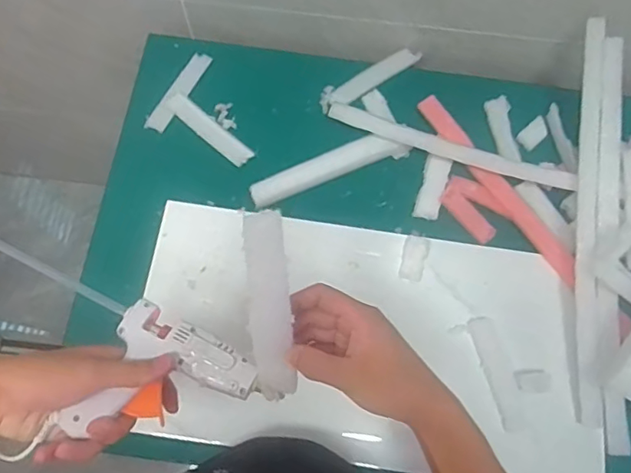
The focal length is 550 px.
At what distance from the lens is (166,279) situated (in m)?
0.733

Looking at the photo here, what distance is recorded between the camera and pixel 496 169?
76.6 centimetres

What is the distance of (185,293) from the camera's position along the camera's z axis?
725mm

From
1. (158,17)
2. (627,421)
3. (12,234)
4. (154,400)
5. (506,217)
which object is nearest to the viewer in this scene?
(154,400)

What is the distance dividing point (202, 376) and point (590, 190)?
54.2 centimetres

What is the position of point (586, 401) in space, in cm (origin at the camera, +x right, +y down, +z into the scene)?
(33.3, 20.3, 67.7)

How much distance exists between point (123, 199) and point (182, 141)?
0.392ft

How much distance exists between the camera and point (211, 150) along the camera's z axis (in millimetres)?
798

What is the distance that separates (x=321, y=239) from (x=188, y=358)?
13.17 inches

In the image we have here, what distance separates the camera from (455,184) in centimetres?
77.5

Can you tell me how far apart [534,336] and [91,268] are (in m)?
0.582

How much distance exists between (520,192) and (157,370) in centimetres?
56.8

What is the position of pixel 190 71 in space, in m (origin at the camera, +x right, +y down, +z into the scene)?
(-0.189, -0.249, 0.839)

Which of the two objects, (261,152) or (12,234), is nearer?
(261,152)

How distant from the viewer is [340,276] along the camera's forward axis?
2.402 ft

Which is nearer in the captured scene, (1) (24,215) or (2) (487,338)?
(2) (487,338)

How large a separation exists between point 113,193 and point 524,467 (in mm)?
640

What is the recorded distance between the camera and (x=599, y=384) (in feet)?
2.210

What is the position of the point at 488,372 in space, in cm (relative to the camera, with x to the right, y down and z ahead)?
(21.9, 17.2, 69.7)

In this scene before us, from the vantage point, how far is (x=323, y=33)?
0.865 m

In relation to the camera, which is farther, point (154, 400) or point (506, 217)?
point (506, 217)

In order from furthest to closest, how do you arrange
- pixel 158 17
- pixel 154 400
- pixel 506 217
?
pixel 158 17 > pixel 506 217 > pixel 154 400

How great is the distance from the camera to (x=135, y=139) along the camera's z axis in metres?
0.796
